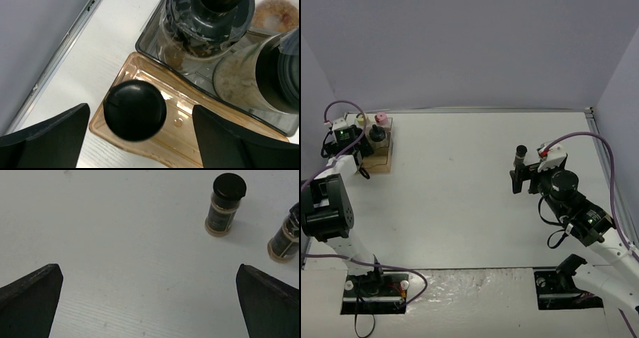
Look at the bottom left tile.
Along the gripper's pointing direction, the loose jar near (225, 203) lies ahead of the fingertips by 18 cm.
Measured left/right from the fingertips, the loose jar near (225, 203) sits 10 cm to the right.
